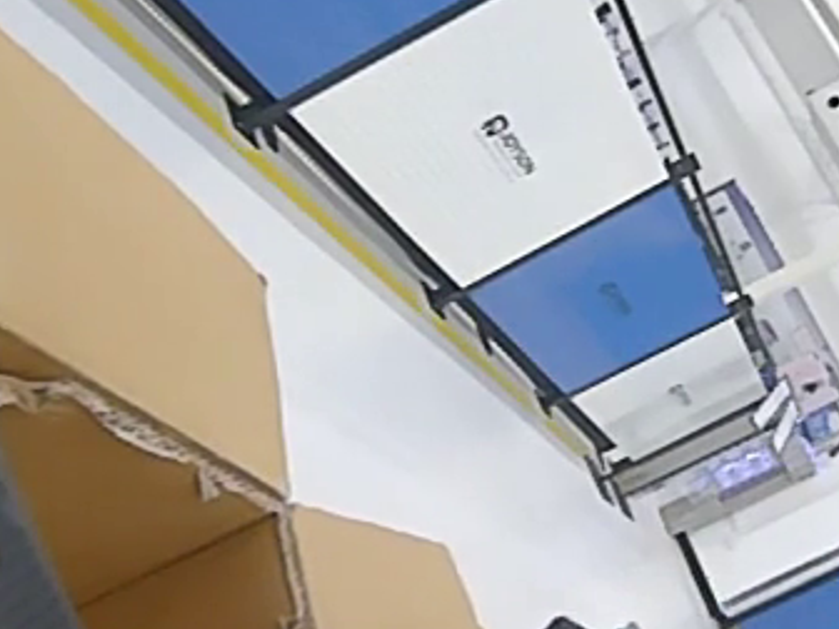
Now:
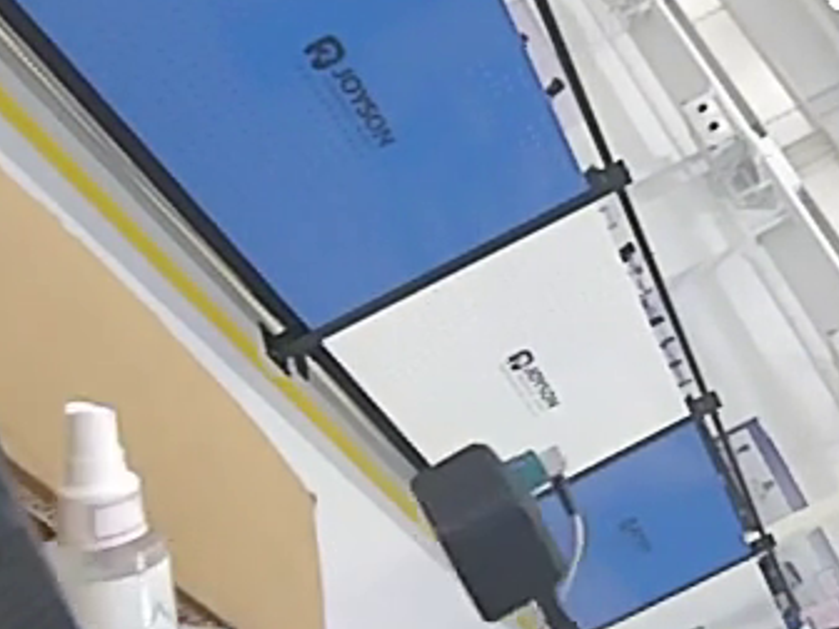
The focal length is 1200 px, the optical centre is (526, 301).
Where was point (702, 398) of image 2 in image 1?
[681, 160]
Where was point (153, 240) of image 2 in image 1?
[105, 11]
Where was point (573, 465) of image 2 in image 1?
[549, 231]
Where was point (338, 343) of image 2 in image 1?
[306, 111]
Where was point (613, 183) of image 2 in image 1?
out of view
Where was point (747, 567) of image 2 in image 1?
[725, 327]
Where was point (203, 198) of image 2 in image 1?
out of view
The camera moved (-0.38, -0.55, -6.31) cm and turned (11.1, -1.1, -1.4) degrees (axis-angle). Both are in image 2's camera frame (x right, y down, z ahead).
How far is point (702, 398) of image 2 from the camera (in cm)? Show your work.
Same point in image 1: (681, 160)
Lens distortion: small
With the camera's turn undone = (681, 160) rotated by (-11.1, 1.1, 1.4) degrees = (705, 397)
Disparity in x = 705 - 702 = 3 px, too small to triangulate
Estimated depth ≈ 453.9 cm
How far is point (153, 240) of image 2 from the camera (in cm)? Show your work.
Same point in image 1: (105, 11)
Lens distortion: small
With the camera's turn undone = (105, 11) rotated by (-11.1, 1.1, 1.4) degrees = (146, 240)
Disparity in x = 146 - 153 = -7 px, too small to triangulate
Estimated depth ≈ 302.7 cm
